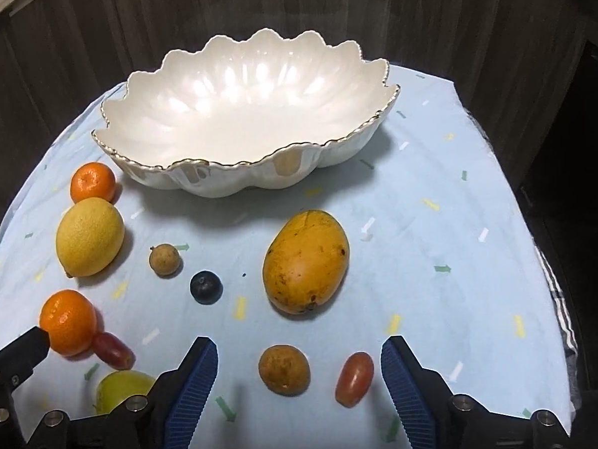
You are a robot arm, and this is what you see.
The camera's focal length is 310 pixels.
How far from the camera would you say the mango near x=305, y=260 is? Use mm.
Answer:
173 mm
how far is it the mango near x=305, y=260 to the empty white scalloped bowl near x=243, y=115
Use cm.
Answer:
22.2 cm
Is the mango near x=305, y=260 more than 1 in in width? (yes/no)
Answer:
yes
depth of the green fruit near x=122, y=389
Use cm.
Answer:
12.4 cm
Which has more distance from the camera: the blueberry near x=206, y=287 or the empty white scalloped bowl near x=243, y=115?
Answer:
the empty white scalloped bowl
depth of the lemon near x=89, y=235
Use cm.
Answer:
18.1 cm
